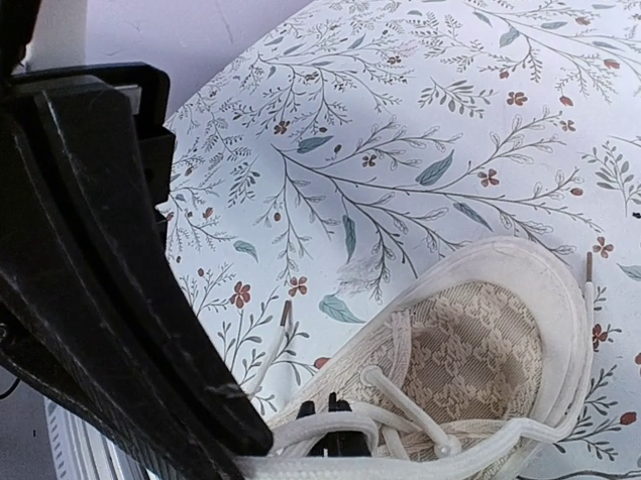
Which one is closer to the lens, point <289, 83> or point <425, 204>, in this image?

Point <425, 204>.

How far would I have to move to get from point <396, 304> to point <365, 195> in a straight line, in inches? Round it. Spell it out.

Four inches.

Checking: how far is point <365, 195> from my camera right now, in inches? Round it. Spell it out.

Nine inches.

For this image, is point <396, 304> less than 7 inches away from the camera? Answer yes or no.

Yes.

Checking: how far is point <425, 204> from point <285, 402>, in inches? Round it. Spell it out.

Six inches.

